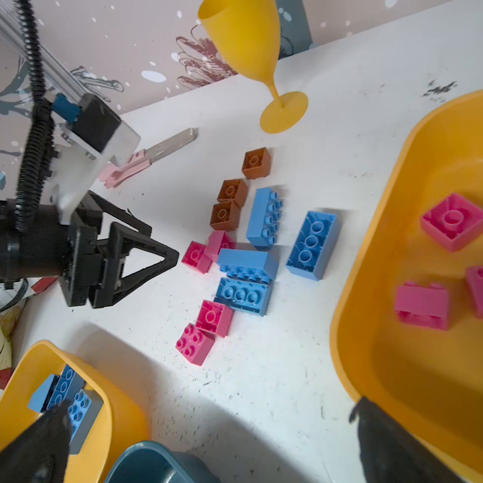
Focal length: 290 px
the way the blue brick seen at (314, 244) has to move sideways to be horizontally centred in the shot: left.
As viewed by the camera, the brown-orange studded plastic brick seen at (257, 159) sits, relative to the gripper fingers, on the right.
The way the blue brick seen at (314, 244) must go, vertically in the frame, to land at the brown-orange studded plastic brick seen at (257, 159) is up.
